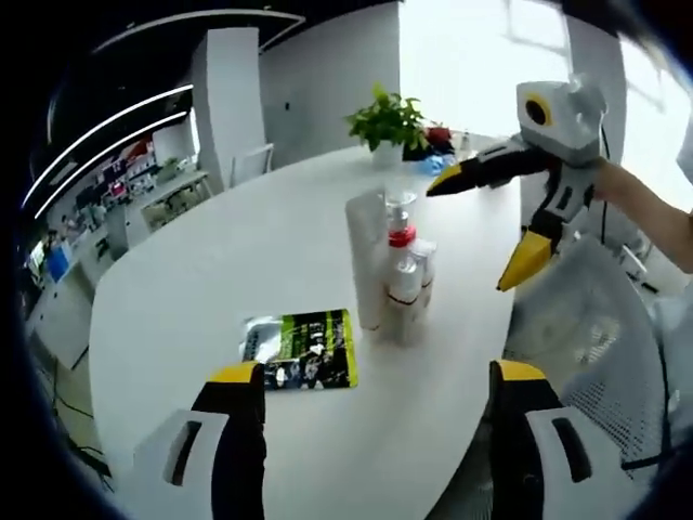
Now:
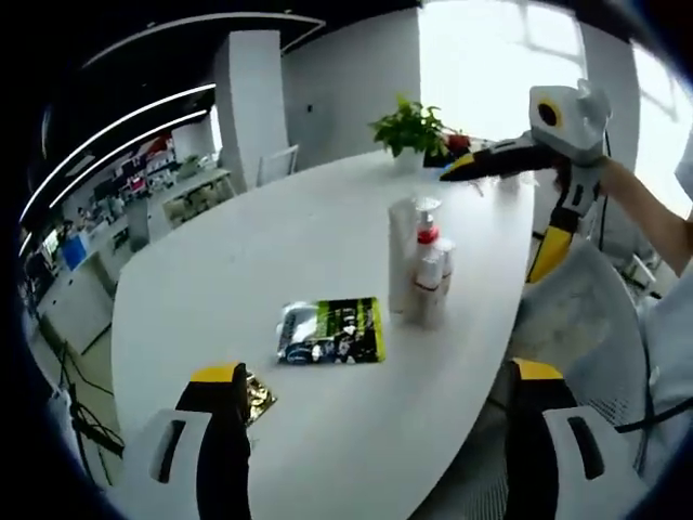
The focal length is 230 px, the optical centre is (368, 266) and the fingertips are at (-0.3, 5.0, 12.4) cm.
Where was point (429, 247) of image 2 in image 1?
[404, 251]
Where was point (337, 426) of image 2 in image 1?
[308, 460]
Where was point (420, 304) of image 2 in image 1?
[397, 320]
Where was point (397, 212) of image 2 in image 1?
[360, 209]
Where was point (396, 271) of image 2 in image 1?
[364, 281]
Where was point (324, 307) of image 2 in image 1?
[289, 322]
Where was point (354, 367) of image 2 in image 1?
[323, 394]
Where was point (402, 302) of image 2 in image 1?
[375, 317]
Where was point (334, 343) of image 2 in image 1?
[300, 366]
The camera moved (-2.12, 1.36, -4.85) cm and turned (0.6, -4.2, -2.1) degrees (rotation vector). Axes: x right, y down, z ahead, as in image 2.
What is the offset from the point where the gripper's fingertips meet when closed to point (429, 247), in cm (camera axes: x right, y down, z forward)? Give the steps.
In image 1: (404, 251)
Lens distortion: small
Corrected for the turn = (404, 251) rotated by (-0.6, 4.2, 2.1) degrees = (422, 255)
Disparity in y = 255 − 247 = 8 px, too small to triangulate
Depth by eye ≈ 27.5 cm
Right of the camera ≈ 7.5 cm
Down from the camera ≈ -2.4 cm
From the fingertips = (right, down, depth) − fingertips = (7.5, -2.4, 27.5) − (-0.3, 5.0, 12.4) = (7.8, -7.4, 15.1) cm
Between the fingers? no
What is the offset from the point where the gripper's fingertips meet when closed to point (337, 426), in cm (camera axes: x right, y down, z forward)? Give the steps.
In image 1: (308, 460)
Lens distortion: too large to triangulate
Depth by eye ≈ 21.4 cm
Right of the camera ≈ -3.6 cm
Down from the camera ≈ 18.1 cm
From the fingertips = (right, down, depth) − fingertips = (-3.6, 18.1, 21.4) − (-0.3, 5.0, 12.4) = (-3.3, 13.1, 9.0) cm
Between the fingers? no
